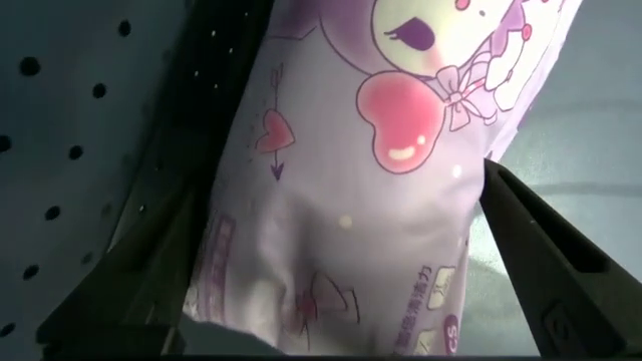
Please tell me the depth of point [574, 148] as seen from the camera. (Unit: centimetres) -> 17.0 cm
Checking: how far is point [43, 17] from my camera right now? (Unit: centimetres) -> 10.4 cm
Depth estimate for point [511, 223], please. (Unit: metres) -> 0.102 m
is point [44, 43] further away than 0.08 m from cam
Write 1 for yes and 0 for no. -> 1
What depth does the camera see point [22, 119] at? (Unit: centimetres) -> 11.1 cm
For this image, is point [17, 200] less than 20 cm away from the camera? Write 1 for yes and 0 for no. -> 1
